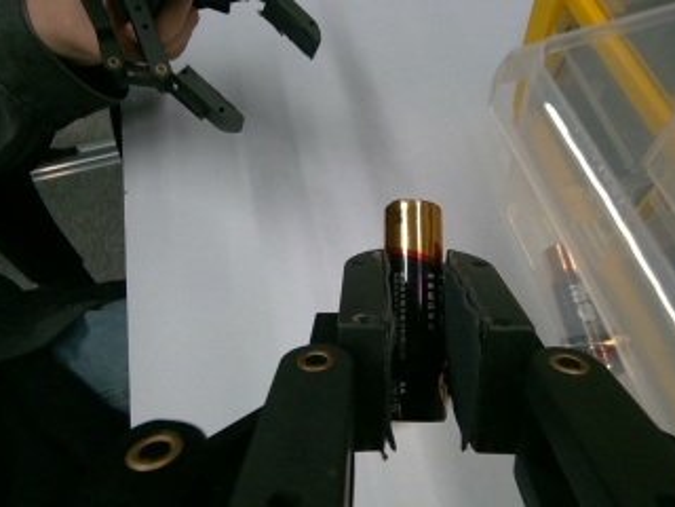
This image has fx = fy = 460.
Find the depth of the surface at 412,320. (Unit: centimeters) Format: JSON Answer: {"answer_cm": 9.3}
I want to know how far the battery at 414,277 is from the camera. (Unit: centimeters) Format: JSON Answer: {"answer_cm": 9.4}
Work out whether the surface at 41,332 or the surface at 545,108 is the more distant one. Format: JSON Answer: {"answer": "surface at 41,332"}
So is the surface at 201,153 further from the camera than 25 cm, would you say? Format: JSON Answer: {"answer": true}
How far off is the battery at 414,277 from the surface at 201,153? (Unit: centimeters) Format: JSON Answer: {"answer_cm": 32.5}
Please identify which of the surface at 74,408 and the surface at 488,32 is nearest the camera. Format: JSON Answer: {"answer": "surface at 74,408"}
